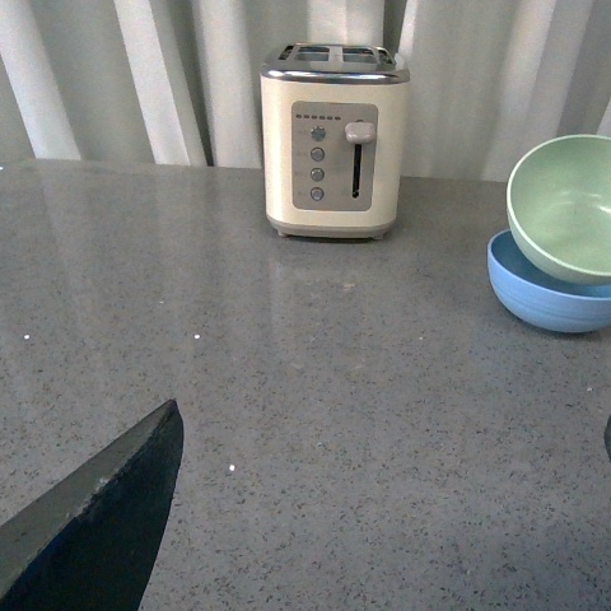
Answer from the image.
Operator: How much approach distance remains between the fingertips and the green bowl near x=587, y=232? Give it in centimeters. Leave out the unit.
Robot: 36.7
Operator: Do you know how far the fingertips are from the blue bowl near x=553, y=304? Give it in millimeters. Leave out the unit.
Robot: 348
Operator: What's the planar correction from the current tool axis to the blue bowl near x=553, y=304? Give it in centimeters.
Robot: right 16.2 / down 12.9
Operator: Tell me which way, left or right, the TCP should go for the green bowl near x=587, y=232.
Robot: right
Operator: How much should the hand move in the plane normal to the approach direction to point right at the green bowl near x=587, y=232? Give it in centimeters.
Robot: right 22.0 / down 10.1
